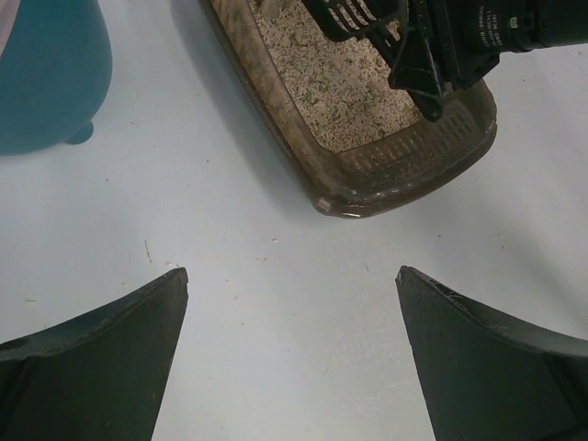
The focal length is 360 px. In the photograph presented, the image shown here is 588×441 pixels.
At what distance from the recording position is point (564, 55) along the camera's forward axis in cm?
54.4

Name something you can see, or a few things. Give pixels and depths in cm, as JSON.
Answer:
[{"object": "teal wall", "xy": [46, 83], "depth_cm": 27.3}]

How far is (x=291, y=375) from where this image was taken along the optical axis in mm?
374

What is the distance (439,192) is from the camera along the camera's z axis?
45.2 cm

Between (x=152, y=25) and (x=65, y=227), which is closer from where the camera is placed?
(x=65, y=227)

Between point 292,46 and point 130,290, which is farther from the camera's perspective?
point 292,46

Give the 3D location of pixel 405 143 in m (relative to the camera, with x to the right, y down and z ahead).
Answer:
(0.115, -0.089, 0.375)

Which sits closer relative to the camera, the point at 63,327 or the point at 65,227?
the point at 63,327

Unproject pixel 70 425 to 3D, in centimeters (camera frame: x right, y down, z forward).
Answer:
(-4.7, 4.1, 7.4)

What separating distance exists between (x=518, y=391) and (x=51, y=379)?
0.295 ft

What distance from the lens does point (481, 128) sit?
0.390 metres

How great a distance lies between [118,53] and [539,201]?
0.566 metres

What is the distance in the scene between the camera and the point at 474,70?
291 mm

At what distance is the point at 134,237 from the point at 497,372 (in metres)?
0.364

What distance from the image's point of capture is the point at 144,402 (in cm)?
10.7

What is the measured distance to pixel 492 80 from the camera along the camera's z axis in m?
0.506

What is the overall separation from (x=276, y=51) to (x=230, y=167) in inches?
5.97

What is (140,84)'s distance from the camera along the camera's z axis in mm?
407
